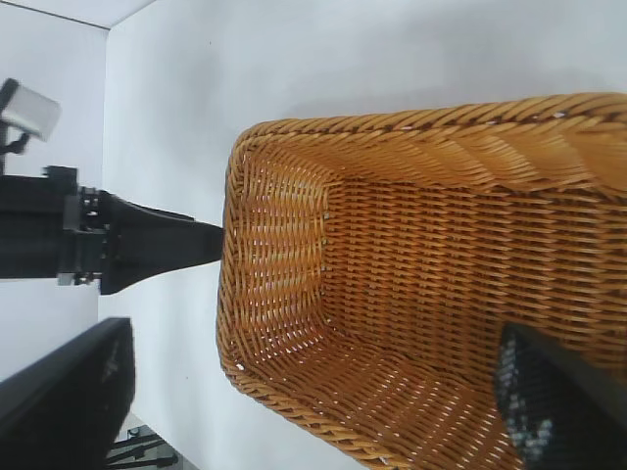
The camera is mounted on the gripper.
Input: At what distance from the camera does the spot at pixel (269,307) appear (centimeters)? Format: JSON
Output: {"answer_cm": 39.4}
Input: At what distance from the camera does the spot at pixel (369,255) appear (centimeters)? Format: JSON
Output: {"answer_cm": 37.3}
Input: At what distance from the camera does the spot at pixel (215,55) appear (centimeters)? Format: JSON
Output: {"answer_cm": 54.0}
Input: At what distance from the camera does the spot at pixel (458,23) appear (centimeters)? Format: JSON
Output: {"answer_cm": 33.3}
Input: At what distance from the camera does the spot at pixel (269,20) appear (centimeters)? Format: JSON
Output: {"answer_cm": 47.4}
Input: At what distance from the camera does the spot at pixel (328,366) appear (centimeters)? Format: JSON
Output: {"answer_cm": 35.7}
